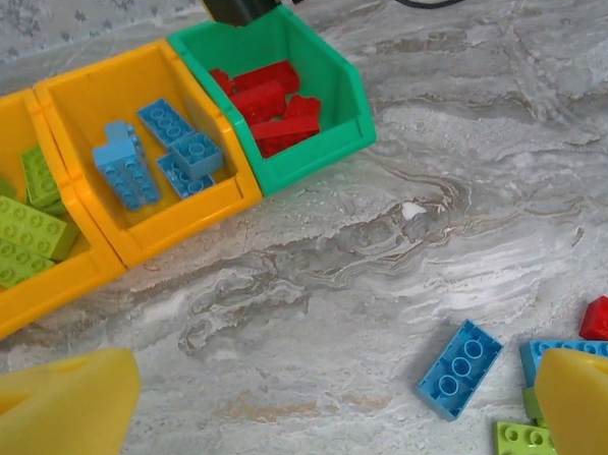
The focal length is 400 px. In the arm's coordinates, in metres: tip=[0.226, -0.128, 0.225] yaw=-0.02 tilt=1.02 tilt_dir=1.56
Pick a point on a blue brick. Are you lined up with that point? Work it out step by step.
Blue brick: pixel (453, 379)
Going straight down, the gripper lands at: (337, 443)
Offset right in the picture: about 0.080 m
Offset up in the picture: about 0.038 m
Picture right, in the arm's axes = (cos(yaw), sin(yaw)) = (cos(-0.02), sin(-0.02)) = (1.000, -0.020)
Picture up, in the arm's axes = (-sin(yaw), cos(yaw)) = (0.020, 1.000)
Move = offset right * picture right + offset up * picture up = 0.080 * (1.000, -0.020) + 0.038 * (0.020, 1.000) = (0.081, 0.036) m
Goal = tip + move = (0.226, -0.128) + (0.081, 0.036) = (0.307, -0.092) m
Distance to move = sqrt(0.081^2 + 0.036^2) = 0.089 m
Lined up (within 0.02 m)? 0.089 >= 0.02, so no
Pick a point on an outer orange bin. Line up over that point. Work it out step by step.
Outer orange bin: pixel (98, 94)
Going straight down, the gripper lands at: (337, 443)
Offset right in the picture: about -0.221 m
Offset up in the picture: about 0.275 m
Picture right, in the arm's axes = (cos(yaw), sin(yaw)) = (cos(-0.02), sin(-0.02)) = (1.000, -0.020)
Picture up, in the arm's axes = (-sin(yaw), cos(yaw)) = (0.020, 1.000)
Move = offset right * picture right + offset up * picture up = -0.221 * (1.000, -0.020) + 0.275 * (0.020, 1.000) = (-0.215, 0.279) m
Goal = tip + move = (0.226, -0.128) + (-0.215, 0.279) = (0.011, 0.151) m
Distance to move = sqrt((-0.215)^2 + 0.279^2) = 0.352 m
Lined up before the move (within 0.02 m)? 0.352 >= 0.02, so no
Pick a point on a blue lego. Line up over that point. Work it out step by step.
Blue lego: pixel (161, 119)
Going straight down, the gripper lands at: (337, 443)
Offset right in the picture: about -0.171 m
Offset up in the picture: about 0.273 m
Picture right, in the arm's axes = (cos(yaw), sin(yaw)) = (cos(-0.02), sin(-0.02)) = (1.000, -0.020)
Picture up, in the arm's axes = (-sin(yaw), cos(yaw)) = (0.020, 1.000)
Move = offset right * picture right + offset up * picture up = -0.171 * (1.000, -0.020) + 0.273 * (0.020, 1.000) = (-0.166, 0.276) m
Goal = tip + move = (0.226, -0.128) + (-0.166, 0.276) = (0.060, 0.148) m
Distance to move = sqrt((-0.166)^2 + 0.276^2) = 0.322 m
Lined up before the move (within 0.02 m)? 0.322 >= 0.02, so no
